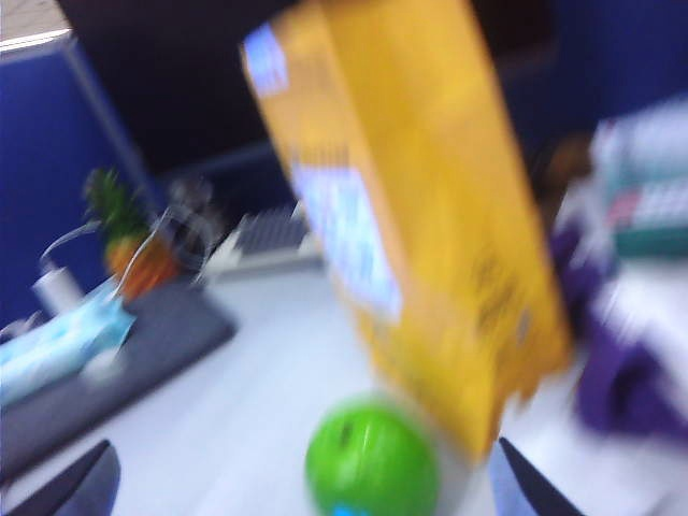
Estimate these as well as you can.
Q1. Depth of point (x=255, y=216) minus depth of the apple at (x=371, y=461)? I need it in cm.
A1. 64.8 centimetres behind.

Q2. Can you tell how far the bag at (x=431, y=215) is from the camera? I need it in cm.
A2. About 27.3 centimetres from the camera.

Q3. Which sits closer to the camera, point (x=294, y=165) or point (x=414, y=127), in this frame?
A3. Point (x=414, y=127), it seems.

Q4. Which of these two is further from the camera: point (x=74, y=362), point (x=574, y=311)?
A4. Point (x=74, y=362) lies farther out.

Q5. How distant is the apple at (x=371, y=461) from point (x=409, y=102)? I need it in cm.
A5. Close to 20.0 centimetres.

